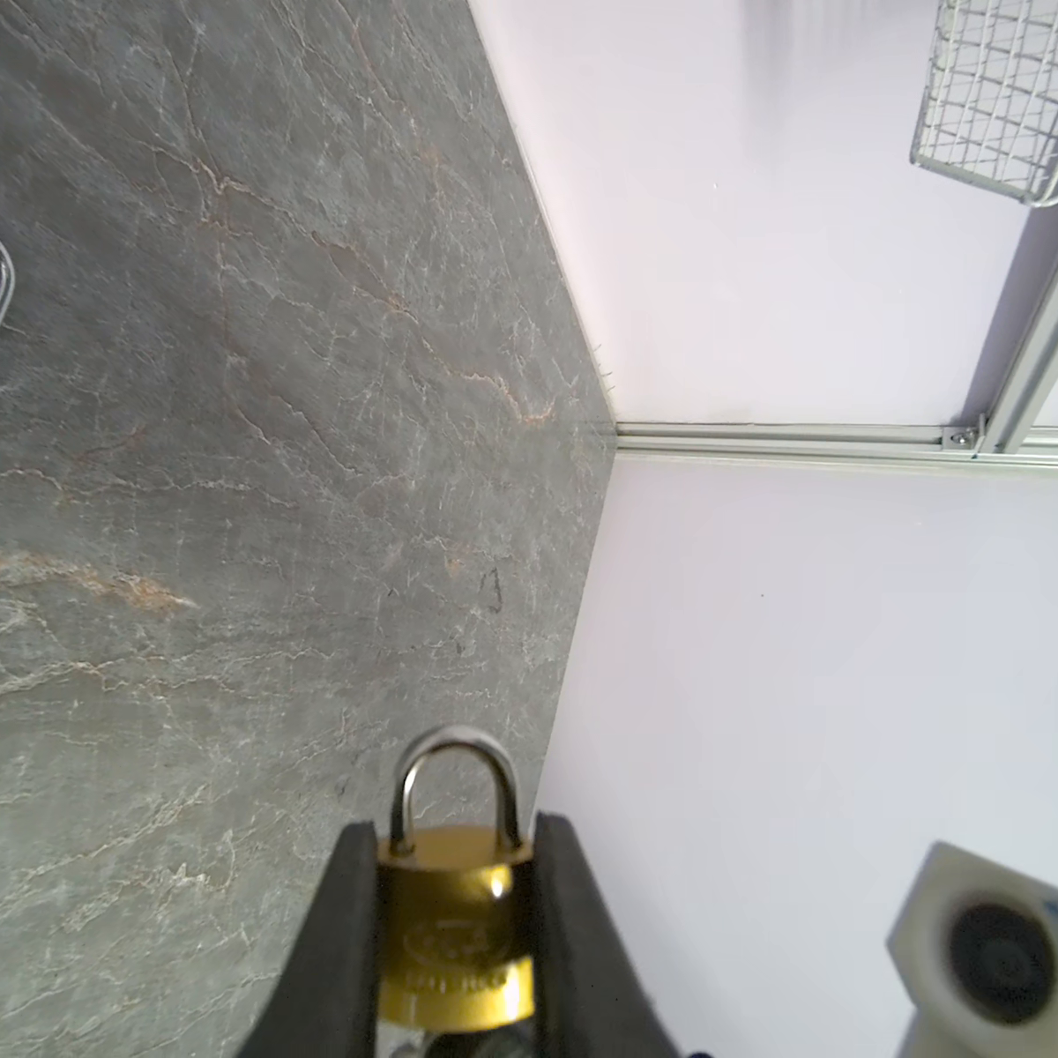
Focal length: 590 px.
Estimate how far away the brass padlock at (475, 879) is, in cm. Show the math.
Real size ≈ 2.1 cm
Edge pixels: (380, 879), (530, 879)
Apparent size = 530 − 380 = 150 px
Depth = focal length × real size / apparent size = 590 × 2.1 / 150 = 8.3 cm
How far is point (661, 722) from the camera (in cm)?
66.2
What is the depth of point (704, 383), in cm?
71.3
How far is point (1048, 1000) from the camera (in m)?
0.11
